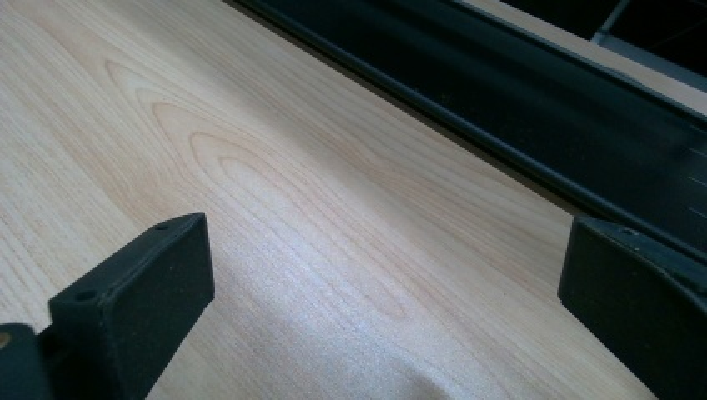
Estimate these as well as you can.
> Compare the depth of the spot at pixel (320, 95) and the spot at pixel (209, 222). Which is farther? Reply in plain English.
The spot at pixel (320, 95) is the more distant one.
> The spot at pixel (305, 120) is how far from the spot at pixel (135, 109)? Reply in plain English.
Around 4.7 inches, point to point.
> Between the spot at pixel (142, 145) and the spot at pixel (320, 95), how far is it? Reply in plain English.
~5.7 inches
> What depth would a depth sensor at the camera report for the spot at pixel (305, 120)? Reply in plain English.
11.1 inches.
